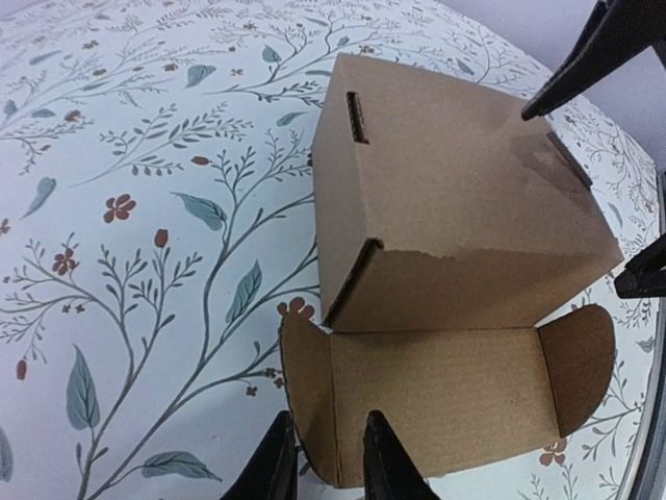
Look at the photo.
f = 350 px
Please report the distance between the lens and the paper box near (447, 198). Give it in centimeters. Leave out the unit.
10.2
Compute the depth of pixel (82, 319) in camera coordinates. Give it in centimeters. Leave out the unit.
11.4
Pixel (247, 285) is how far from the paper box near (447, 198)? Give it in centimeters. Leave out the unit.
8.3
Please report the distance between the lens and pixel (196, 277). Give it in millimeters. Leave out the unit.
135
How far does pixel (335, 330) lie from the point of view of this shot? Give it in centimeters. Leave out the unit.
13.0
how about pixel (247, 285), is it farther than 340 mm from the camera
No
